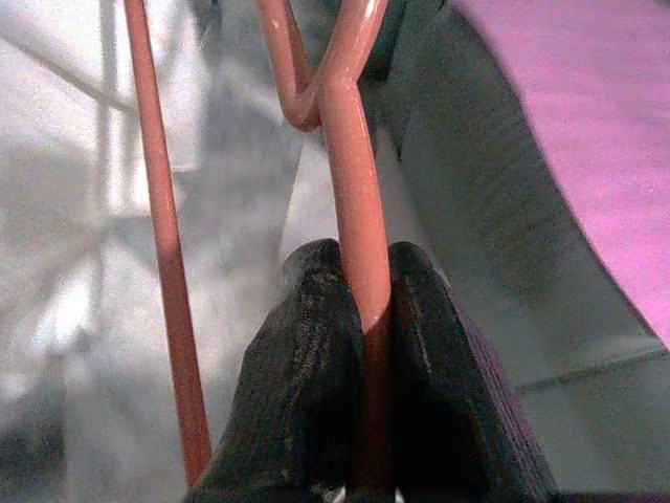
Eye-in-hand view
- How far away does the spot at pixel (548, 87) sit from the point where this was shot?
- Roughly 49.9 centimetres.
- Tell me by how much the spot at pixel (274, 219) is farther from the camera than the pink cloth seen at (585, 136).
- Roughly 35.8 centimetres.
